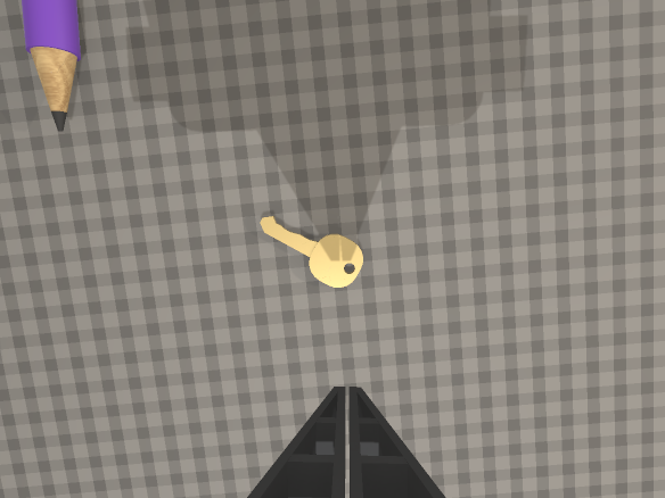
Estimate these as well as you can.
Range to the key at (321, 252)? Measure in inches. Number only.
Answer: 5.4
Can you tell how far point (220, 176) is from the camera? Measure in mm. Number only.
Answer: 138
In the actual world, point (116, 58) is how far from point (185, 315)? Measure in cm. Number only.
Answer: 9.4
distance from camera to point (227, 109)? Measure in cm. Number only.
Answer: 13.5
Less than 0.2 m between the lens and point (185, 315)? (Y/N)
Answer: Y
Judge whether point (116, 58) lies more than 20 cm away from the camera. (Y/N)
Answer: N
